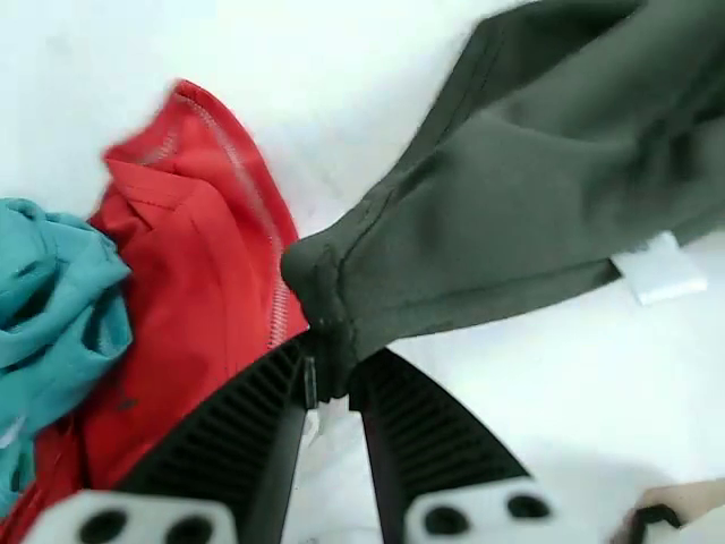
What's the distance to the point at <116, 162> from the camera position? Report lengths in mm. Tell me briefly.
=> Close to 248 millimeters.
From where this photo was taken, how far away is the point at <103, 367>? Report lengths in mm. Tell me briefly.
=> 212 millimeters.
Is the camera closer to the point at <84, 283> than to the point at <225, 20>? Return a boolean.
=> true
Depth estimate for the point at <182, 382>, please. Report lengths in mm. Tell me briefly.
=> It's about 222 millimeters away.
